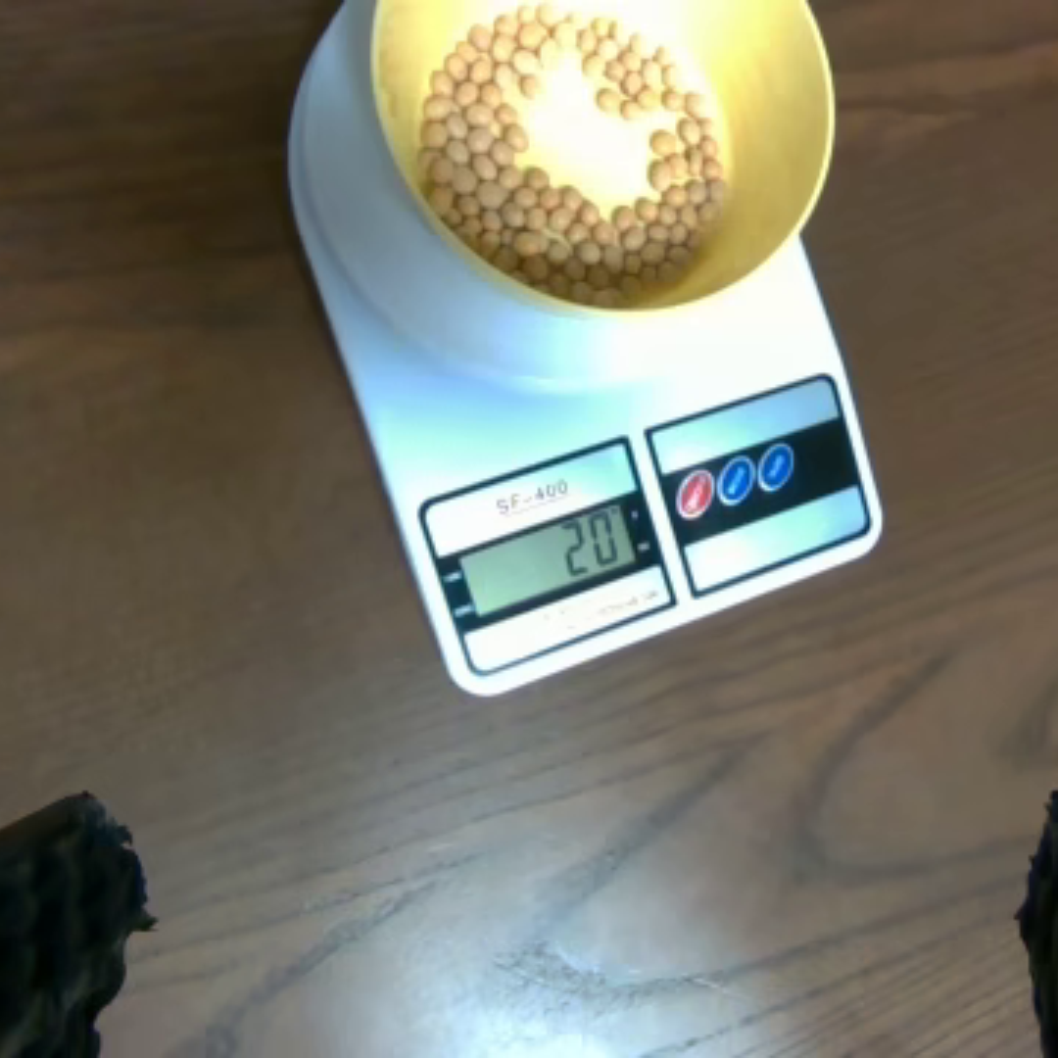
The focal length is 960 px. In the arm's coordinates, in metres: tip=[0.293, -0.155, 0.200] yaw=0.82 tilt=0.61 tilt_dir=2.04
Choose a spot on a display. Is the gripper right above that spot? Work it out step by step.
Display: at (571, 548)
Going straight down, the gripper lands at: (426, 711)
Gap right in the picture: about 0.041 m
Gap up in the picture: about 0.050 m
Picture right, in the arm's axes = (cos(yaw), sin(yaw)) = (cos(0.82), sin(0.82)) = (0.682, 0.731)
Picture up, in the arm's axes = (-sin(yaw), cos(yaw)) = (-0.731, 0.682)
Move = gap right * picture right + gap up * picture up = 0.041 * (0.682, 0.731) + 0.050 * (-0.731, 0.682) = (-0.009, 0.064) m
New position = tip + move = (0.293, -0.155) + (-0.009, 0.064) = (0.284, -0.091) m
Distance to move = sqrt((-0.009)^2 + 0.064^2) = 0.065 m
Lined up (within 0.02 m)? 0.065 >= 0.02, so no
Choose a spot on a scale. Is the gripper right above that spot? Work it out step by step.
Scale: at (624, 459)
Going straight down, the gripper lands at: (426, 711)
Gap right in the picture: about 0.056 m
Gap up in the picture: about 0.077 m
Picture right, in the arm's axes = (cos(yaw), sin(yaw)) = (cos(0.82), sin(0.82)) = (0.682, 0.731)
Picture up, in the arm's axes = (-sin(yaw), cos(yaw)) = (-0.731, 0.682)
Move = gap right * picture right + gap up * picture up = 0.056 * (0.682, 0.731) + 0.077 * (-0.731, 0.682) = (-0.018, 0.093) m
New position = tip + move = (0.293, -0.155) + (-0.018, 0.093) = (0.275, -0.062) m
Distance to move = sqrt((-0.018)^2 + 0.093^2) = 0.095 m
Lined up (within 0.02 m)? 0.095 >= 0.02, so no
